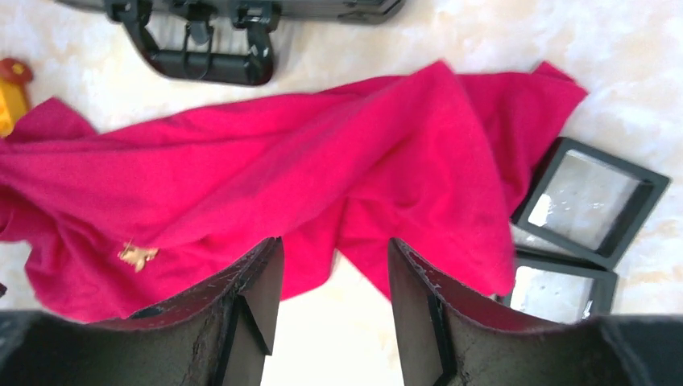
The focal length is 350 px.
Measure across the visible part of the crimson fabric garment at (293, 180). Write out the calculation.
Real size ~ 17.2 cm
Opposite edges: (287, 94), (301, 292)
Size in pixels = sqrt((301 - 287)**2 + (292 - 94)**2) = 198 px
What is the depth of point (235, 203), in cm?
27.5
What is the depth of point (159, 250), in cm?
35.0
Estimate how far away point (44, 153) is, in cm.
32.4
